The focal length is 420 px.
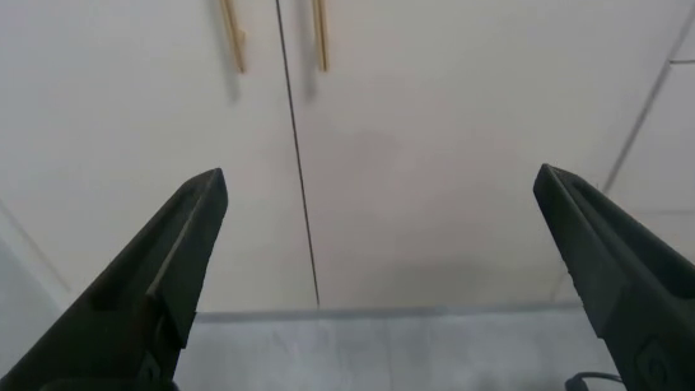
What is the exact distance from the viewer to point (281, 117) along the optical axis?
477 millimetres

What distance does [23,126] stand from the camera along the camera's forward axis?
46.6 centimetres

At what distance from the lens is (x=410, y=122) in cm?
48.7

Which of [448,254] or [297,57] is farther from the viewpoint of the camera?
[448,254]

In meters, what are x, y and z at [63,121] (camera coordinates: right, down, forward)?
(-0.318, -0.083, 0.465)

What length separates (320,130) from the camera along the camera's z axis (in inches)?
19.30

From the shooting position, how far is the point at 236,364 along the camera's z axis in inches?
31.38

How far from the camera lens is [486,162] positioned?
53.3 cm

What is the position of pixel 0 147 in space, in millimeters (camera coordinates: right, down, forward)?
(-403, -56, 482)

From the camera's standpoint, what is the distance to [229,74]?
438mm

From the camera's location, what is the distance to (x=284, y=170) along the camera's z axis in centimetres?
52.8

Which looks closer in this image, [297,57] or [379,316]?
[297,57]

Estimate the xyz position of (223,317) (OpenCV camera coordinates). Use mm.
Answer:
(-254, 251, 852)

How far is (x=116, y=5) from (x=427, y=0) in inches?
11.44

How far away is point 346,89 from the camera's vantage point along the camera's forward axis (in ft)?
1.493

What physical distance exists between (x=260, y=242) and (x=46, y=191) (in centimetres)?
28.1

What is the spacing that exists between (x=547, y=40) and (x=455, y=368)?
1.986 ft

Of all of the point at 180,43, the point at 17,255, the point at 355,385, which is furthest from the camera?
the point at 355,385

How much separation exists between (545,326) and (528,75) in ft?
1.914

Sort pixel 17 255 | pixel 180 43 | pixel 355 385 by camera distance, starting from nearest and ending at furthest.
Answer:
pixel 180 43
pixel 17 255
pixel 355 385

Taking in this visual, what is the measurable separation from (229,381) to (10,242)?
1.396 feet

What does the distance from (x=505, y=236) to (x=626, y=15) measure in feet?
1.097

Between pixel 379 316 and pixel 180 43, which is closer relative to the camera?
pixel 180 43
